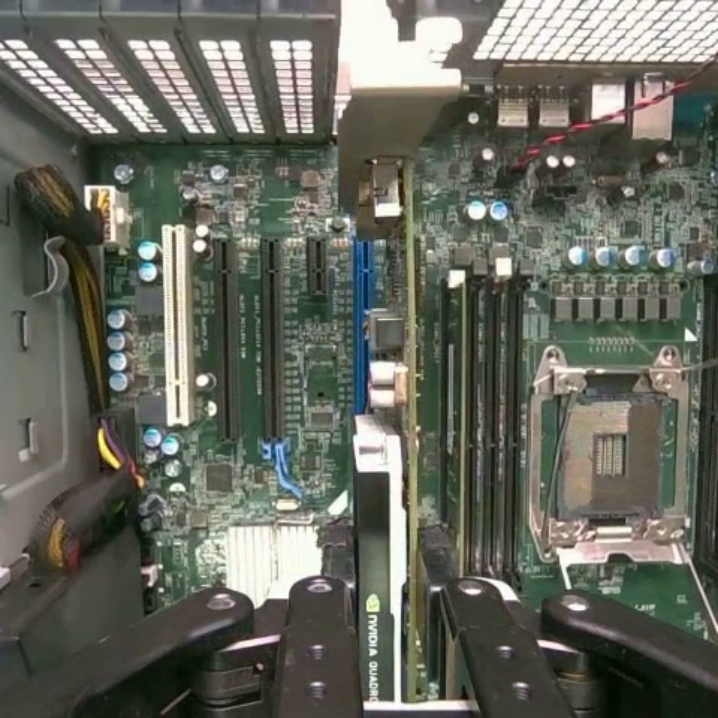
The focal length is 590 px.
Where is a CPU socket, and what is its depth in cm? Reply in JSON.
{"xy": [608, 465], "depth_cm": 27.5}
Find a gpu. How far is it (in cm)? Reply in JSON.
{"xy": [379, 510], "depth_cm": 13.3}
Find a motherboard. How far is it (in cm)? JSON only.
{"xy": [277, 344], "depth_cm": 25.9}
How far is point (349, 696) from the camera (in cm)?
7.3
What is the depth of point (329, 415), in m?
0.27
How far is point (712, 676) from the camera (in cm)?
7.9
